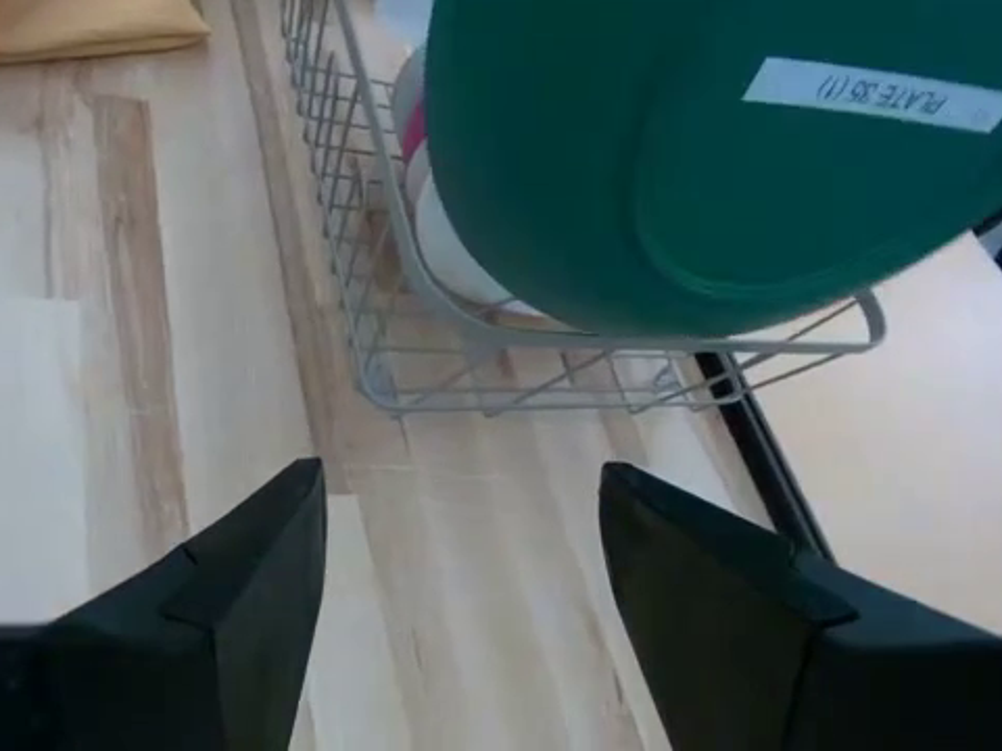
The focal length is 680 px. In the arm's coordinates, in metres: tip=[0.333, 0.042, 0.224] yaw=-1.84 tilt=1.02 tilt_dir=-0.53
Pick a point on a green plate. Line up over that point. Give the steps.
Green plate: pixel (614, 147)
Spot straight below the gripper: (227, 710)
Offset right in the image ≈ 0.056 m
Offset up in the image ≈ 0.122 m
Image right, in the arm's axes = (cos(yaw), sin(yaw)) = (cos(-1.84), sin(-1.84)) = (-0.266, -0.964)
Image up, in the arm's axes = (-sin(yaw), cos(yaw)) = (0.964, -0.266)
Move = offset right × image right + offset up × image up = 0.056 × (-0.266, -0.964) + 0.122 × (0.964, -0.266) = (0.103, -0.086) m
New position = tip + move = (0.333, 0.042) + (0.103, -0.086) = (0.436, -0.044) m
Distance to move = √(0.103² + (-0.086)²) = 0.134 m
Lined up before moving (within 0.02 m)? 0.134 ≥ 0.02, so no
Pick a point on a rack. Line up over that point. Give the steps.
Rack: pixel (447, 355)
Spot straight below the gripper: (227, 710)
Offset right in the image ≈ 0.108 m
Offset up in the image ≈ 0.217 m
Image right, in the arm's axes = (cos(yaw), sin(yaw)) = (cos(-1.84), sin(-1.84)) = (-0.266, -0.964)
Image up, in the arm's axes = (-sin(yaw), cos(yaw)) = (0.964, -0.266)
Move = offset right × image right + offset up × image up = 0.108 × (-0.266, -0.964) + 0.217 × (0.964, -0.266) = (0.180, -0.162) m
New position = tip + move = (0.333, 0.042) + (0.180, -0.162) = (0.513, -0.120) m
Distance to move = √(0.180² + (-0.162)²) = 0.242 m
Lined up before moving (within 0.02 m)? 0.242 ≥ 0.02, so no
